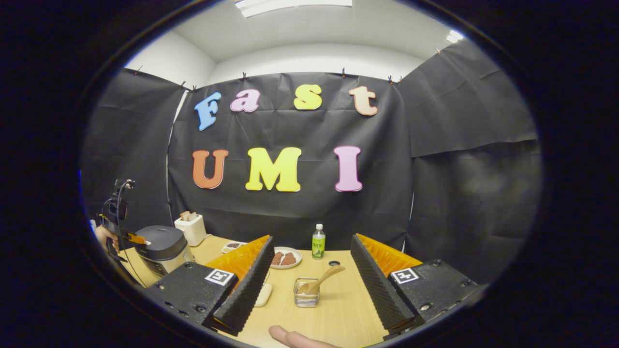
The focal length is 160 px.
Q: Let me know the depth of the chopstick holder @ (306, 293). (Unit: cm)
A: 33.6
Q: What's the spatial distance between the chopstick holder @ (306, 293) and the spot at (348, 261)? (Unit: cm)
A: 36.9
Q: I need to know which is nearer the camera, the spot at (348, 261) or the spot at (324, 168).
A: spot at (348, 261)
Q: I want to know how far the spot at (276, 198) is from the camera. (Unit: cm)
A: 94.9
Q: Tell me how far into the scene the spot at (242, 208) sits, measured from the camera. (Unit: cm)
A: 94.3
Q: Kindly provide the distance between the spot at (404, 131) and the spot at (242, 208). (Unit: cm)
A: 126.2
